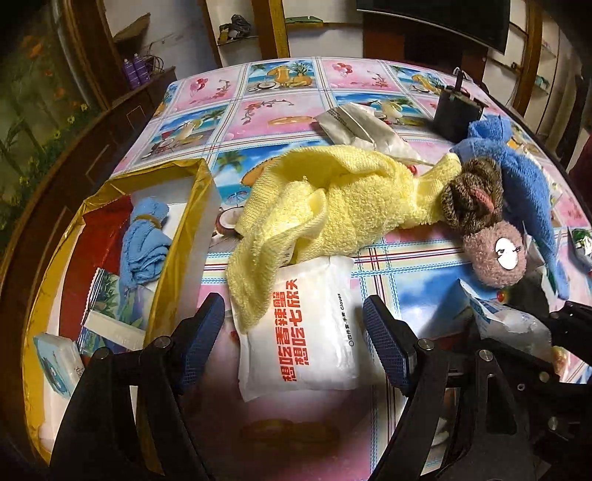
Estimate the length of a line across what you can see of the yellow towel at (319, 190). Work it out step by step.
Physical span: about 6.7 cm
Edges: (296, 149), (354, 252)
Span in pixels = sqrt((354 - 296)^2 + (252 - 149)^2) = 118 px
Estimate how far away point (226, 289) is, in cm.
14.0
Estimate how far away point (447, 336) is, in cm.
10.6
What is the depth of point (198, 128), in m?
0.274
